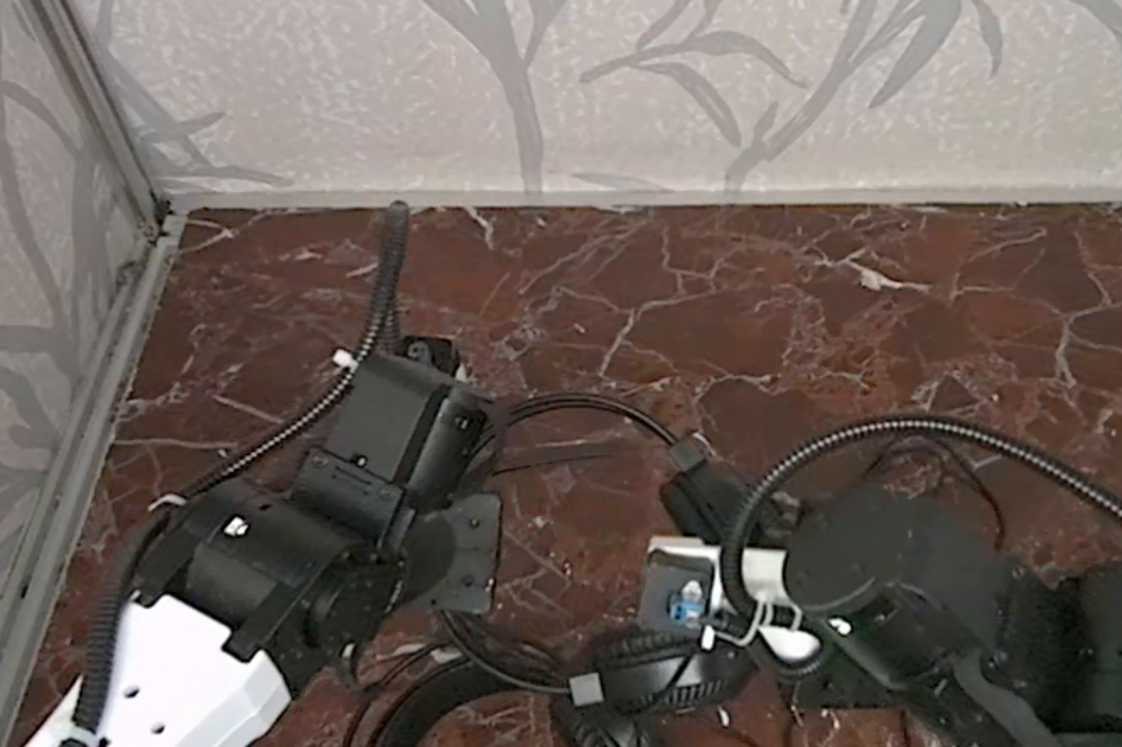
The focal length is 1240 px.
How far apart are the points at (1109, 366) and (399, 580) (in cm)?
76.3
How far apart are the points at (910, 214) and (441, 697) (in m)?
0.638
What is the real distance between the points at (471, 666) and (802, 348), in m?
0.408
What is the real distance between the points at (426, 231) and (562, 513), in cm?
35.6
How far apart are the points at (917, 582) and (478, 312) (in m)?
0.767
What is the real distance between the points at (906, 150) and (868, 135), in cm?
4.4
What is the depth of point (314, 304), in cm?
116.0
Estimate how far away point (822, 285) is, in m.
1.174
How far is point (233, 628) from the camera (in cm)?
48.1
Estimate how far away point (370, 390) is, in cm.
56.9
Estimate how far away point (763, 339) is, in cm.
113.3
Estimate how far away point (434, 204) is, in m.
1.239
